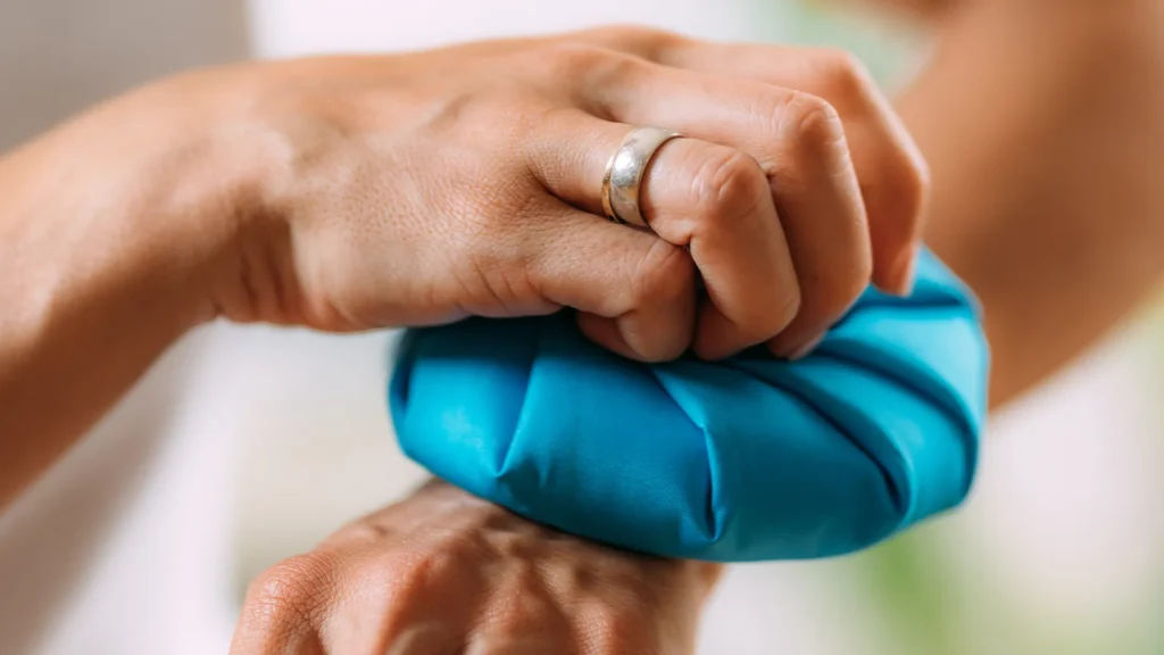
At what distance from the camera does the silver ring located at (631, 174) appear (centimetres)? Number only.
31.5

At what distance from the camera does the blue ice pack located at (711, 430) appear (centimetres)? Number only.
32.9

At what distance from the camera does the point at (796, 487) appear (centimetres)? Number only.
33.2

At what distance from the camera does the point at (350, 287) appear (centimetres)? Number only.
33.8

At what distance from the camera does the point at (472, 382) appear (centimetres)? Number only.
34.1

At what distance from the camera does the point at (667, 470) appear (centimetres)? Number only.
32.6

